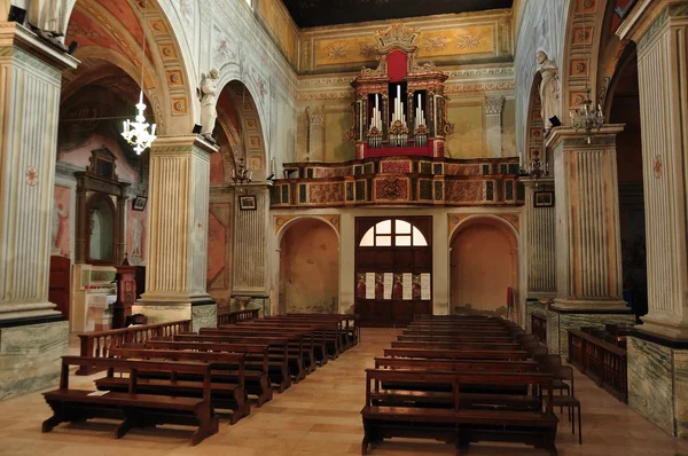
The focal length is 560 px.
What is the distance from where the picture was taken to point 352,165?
1667 centimetres

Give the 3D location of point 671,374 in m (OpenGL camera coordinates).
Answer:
(3.04, -1.36, -5.21)

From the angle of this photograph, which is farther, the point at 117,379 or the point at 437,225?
the point at 437,225

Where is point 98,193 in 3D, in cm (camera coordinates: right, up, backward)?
(-743, 106, -1694)

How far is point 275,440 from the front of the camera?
16.8 feet

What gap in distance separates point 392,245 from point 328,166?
3.12 meters

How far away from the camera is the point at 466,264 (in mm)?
17719

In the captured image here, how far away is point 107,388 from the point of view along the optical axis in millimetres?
5836

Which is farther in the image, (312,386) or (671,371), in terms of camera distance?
(312,386)

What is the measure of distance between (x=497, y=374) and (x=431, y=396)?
25.8 inches

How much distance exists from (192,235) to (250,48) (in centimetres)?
618

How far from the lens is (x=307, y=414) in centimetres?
615

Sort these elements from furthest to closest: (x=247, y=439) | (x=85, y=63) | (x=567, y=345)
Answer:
(x=85, y=63), (x=567, y=345), (x=247, y=439)

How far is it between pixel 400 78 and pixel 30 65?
12.6 meters

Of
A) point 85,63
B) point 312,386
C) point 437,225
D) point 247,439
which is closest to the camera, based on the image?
point 247,439

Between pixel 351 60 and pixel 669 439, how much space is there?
54.4ft

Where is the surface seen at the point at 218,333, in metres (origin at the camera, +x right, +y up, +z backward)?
(-1.85, -1.56, -8.25)

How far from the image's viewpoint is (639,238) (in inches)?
632

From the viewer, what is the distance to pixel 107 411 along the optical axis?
543 cm

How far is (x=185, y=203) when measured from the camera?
37.1ft

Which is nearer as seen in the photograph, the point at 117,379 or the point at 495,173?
the point at 117,379

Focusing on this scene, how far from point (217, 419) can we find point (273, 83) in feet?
43.5

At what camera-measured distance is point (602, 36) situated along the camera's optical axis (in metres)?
9.65
